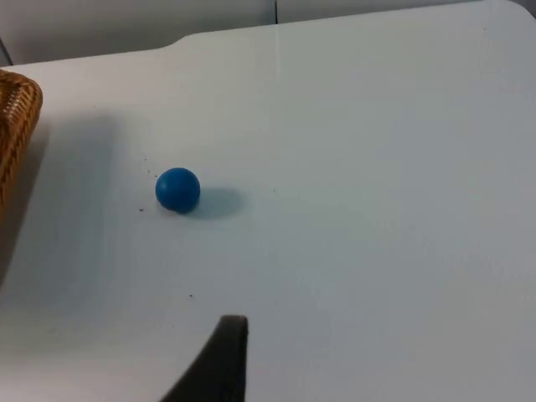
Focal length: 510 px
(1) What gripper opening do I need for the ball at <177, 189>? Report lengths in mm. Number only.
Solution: 41
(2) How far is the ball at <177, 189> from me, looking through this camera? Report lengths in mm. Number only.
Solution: 456
